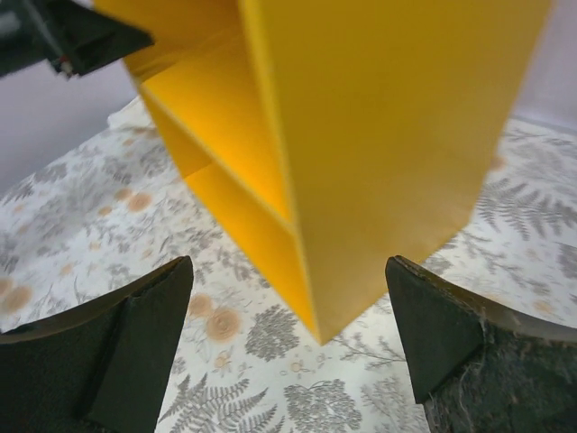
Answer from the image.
| nearest pick (the spot at pixel (242, 83), the spot at pixel (306, 30)) | the spot at pixel (306, 30) |
| estimated 3D distance, the spot at pixel (401, 62) to the spot at pixel (115, 94) | 0.716 m |
| distance from camera to the spot at pixel (47, 321) | 0.083 m |
| camera depth of the spot at pixel (407, 180) | 0.263 m |
| which nearer the spot at pixel (401, 62) or the spot at pixel (351, 171) | the spot at pixel (401, 62) |
| measured depth of the spot at pixel (115, 94) | 0.727 m |
| distance between the spot at pixel (407, 180) and the spot at pixel (306, 30) | 0.157 m |
| 3D dist the spot at pixel (351, 171) to the spot at pixel (47, 321) | 0.166 m |
